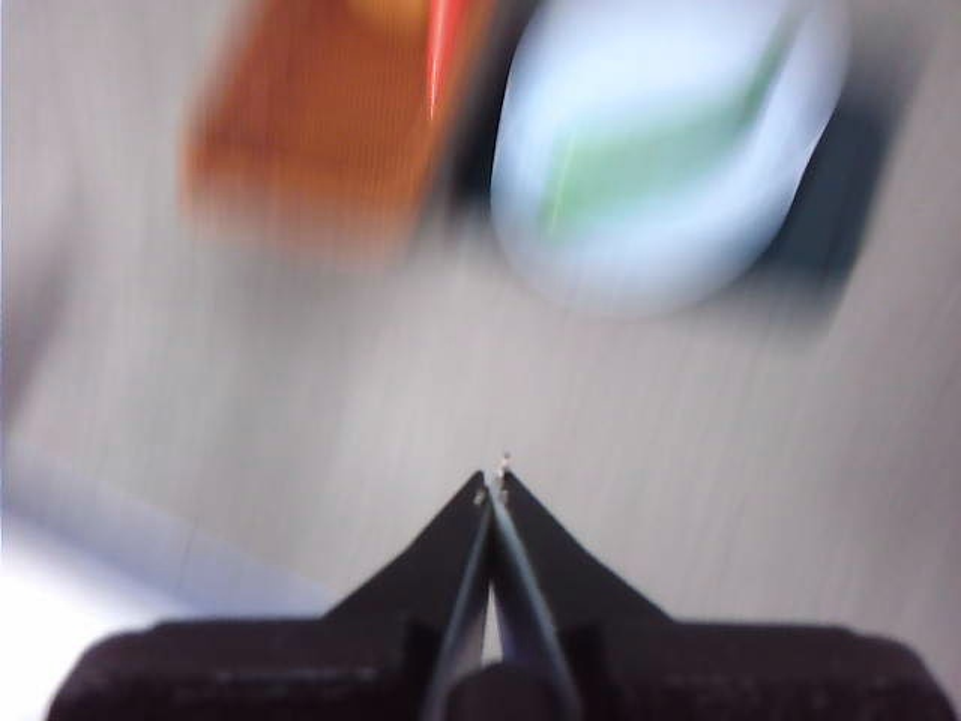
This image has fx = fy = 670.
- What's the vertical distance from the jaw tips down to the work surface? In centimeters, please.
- roughly 27.5 cm
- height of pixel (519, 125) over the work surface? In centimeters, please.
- roughly 1.9 cm
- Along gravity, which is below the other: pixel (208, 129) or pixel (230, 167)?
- pixel (230, 167)
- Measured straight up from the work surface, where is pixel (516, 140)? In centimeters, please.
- roughly 1.9 cm
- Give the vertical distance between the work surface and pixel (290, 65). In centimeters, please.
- roughly 2.7 cm
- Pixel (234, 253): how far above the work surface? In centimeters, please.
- roughly 0.0 cm
